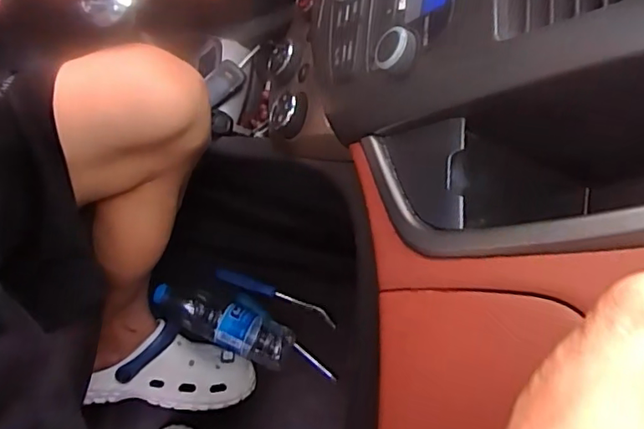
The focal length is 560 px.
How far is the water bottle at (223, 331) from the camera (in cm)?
80.1
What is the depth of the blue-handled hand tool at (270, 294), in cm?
83.7
